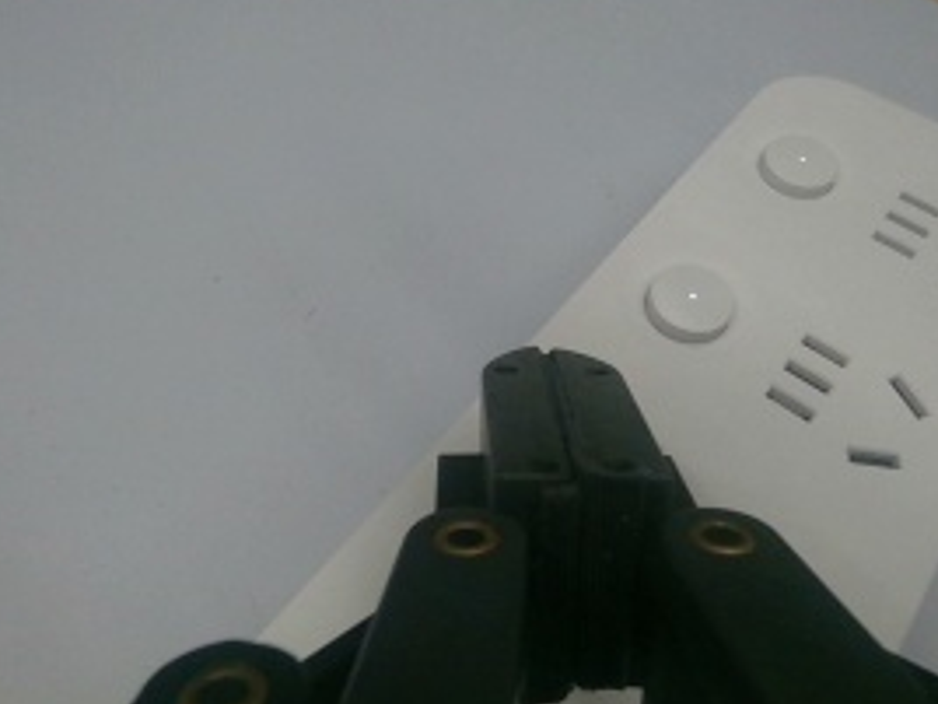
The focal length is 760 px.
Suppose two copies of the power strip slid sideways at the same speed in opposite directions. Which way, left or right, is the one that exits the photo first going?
right

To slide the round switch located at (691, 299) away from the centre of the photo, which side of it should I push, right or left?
left

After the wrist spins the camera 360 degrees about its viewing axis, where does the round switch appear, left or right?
right

